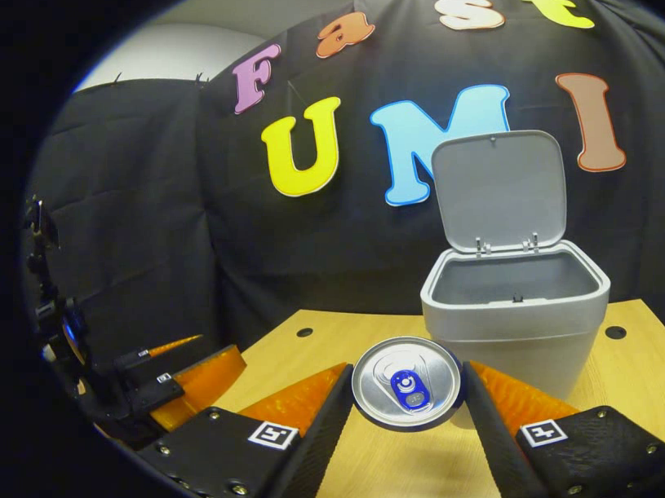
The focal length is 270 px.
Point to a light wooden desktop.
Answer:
(641, 379)

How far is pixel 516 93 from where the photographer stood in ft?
1.229

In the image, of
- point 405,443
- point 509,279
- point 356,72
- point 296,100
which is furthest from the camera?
point 296,100

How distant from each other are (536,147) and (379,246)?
483 mm

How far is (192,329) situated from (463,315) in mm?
991

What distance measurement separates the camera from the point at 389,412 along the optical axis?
0.107 metres

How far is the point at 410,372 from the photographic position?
11.7 cm

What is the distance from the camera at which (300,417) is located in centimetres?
8.8

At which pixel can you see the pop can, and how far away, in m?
(407, 383), 0.115 m

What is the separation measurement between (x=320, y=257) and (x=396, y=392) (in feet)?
2.225

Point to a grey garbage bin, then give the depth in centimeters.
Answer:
(515,325), 16.4 centimeters

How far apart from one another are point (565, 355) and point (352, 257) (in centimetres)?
61.2

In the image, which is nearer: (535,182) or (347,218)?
(535,182)

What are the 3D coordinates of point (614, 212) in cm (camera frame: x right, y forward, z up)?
(65.5, 33.5, 11.6)

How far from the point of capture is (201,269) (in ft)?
3.087

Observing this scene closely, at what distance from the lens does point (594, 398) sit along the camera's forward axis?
0.173 meters

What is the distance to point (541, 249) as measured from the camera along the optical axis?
11.84 inches

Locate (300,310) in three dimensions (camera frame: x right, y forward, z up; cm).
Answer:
(-12.4, 92.2, -24.7)

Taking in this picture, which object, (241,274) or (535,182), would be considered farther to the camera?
(241,274)

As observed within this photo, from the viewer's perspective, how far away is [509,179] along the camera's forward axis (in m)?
0.289
